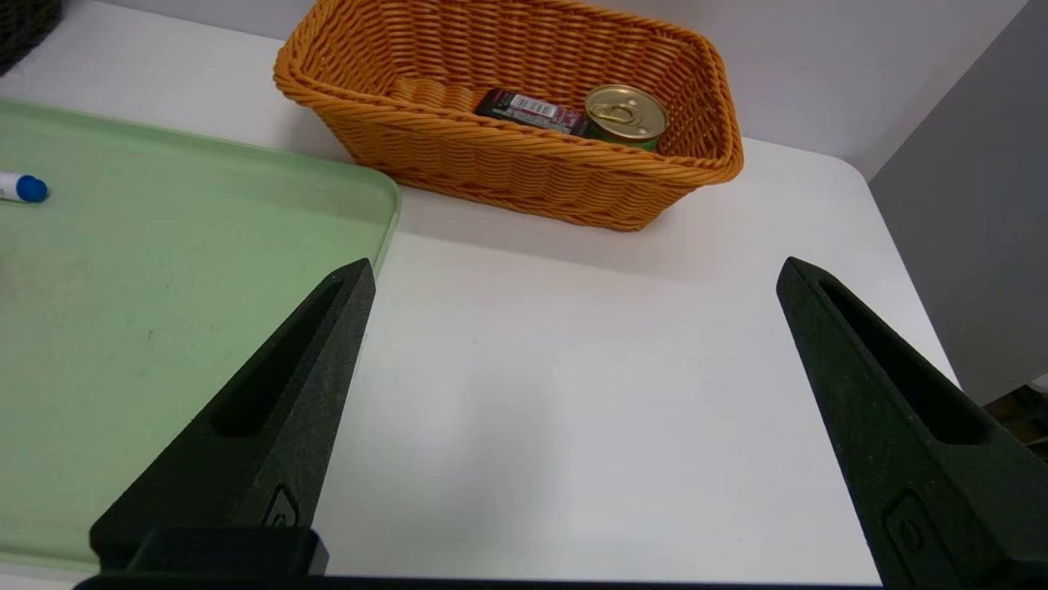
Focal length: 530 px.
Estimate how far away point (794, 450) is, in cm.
31.1
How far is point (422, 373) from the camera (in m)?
0.30
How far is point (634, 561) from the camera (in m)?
0.26
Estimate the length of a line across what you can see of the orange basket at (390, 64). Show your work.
True size ~ 29.2 cm
Edges: (281, 50), (741, 147)
Size in the image = sqrt((741 - 281)**2 + (147 - 50)**2) = 470 px
